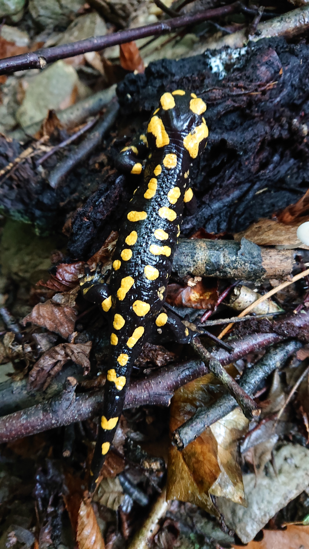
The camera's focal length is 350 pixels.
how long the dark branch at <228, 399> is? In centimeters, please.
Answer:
Around 6.5 cm
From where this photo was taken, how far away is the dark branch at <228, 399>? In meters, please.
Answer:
Around 0.142 m
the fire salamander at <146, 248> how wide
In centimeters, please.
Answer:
Around 2.6 cm
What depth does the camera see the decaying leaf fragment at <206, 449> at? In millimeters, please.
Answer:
Around 138 mm
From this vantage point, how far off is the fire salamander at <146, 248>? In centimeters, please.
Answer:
Around 15.8 cm
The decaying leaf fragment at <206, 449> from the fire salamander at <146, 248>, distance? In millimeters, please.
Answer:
Around 86 mm
